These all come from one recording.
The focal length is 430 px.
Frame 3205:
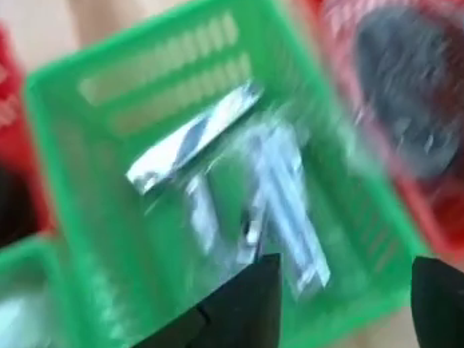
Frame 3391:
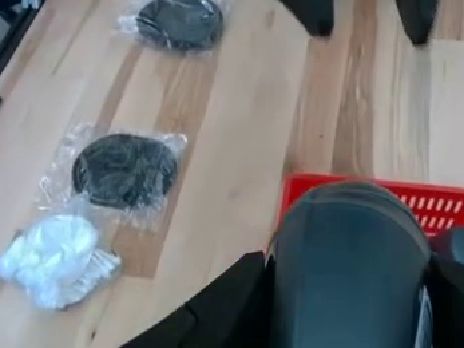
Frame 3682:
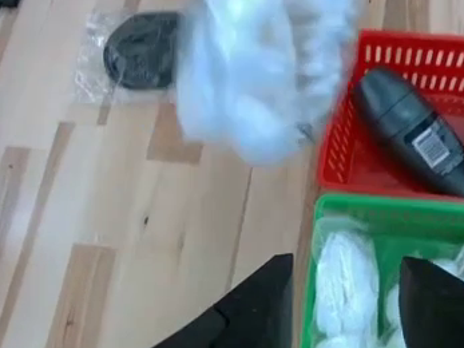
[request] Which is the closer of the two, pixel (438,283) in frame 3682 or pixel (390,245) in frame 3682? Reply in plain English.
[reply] Pixel (438,283) in frame 3682 is nearer the lens.
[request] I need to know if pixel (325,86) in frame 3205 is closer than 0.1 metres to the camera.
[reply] nope
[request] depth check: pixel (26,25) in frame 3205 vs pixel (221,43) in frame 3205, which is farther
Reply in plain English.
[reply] pixel (26,25) in frame 3205
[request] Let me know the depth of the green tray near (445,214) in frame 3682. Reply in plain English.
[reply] Depth: 0.239 metres.
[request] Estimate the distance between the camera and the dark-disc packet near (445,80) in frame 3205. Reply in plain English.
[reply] Close to 0.168 metres.
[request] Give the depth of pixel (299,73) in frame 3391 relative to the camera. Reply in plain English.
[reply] It's roughly 0.448 metres from the lens.
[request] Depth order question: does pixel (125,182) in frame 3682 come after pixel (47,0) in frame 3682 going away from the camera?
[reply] nope
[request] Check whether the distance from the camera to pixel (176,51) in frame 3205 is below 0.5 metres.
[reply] yep
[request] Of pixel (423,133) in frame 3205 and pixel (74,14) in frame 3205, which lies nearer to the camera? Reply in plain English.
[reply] Pixel (423,133) in frame 3205 sits closer.
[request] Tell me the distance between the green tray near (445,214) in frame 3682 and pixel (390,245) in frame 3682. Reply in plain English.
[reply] 0.054 metres or so.
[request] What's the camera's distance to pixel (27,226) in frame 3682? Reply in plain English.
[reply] About 0.378 metres.
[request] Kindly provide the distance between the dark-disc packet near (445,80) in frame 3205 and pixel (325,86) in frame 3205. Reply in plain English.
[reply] Just about 0.052 metres.
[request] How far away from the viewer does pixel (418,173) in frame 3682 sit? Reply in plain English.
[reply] Pixel (418,173) in frame 3682 sits about 0.279 metres away.
